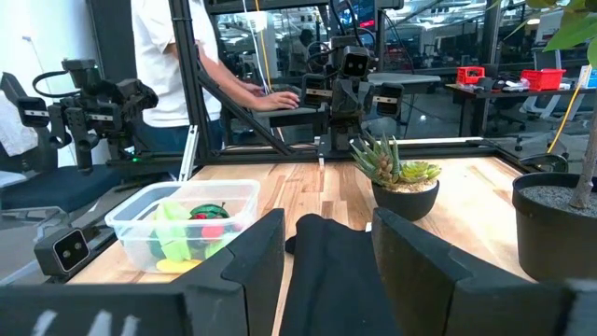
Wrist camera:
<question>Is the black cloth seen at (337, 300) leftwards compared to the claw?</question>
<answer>no</answer>
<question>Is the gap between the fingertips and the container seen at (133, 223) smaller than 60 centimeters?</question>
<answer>yes</answer>
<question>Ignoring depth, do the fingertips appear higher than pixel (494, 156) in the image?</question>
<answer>no</answer>
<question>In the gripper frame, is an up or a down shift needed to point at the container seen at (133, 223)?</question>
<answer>down</answer>
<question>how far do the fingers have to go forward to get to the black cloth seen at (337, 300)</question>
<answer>roughly 147 millimeters</answer>
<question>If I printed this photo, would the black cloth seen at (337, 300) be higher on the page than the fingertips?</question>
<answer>no</answer>
